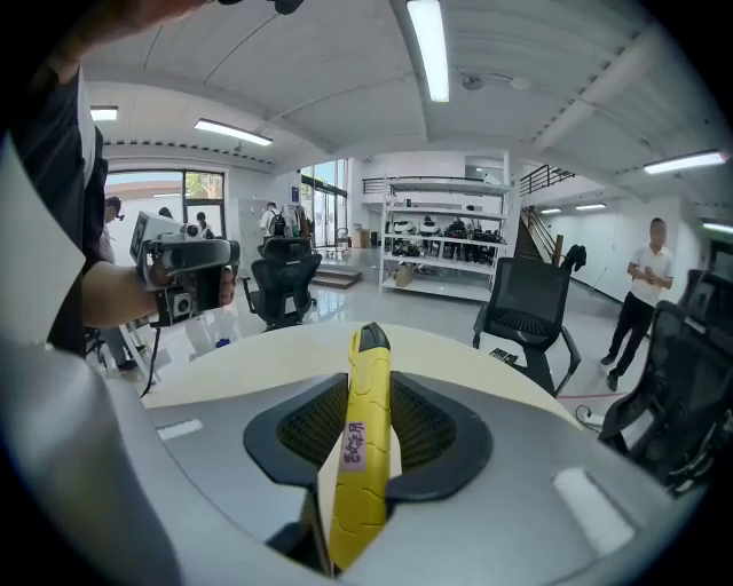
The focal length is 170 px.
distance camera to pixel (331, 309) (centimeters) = 242.0
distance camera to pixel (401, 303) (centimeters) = 262.5
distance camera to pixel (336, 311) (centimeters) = 236.5
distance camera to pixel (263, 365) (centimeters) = 38.9
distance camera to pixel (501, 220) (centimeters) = 237.2
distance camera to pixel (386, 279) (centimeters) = 316.4
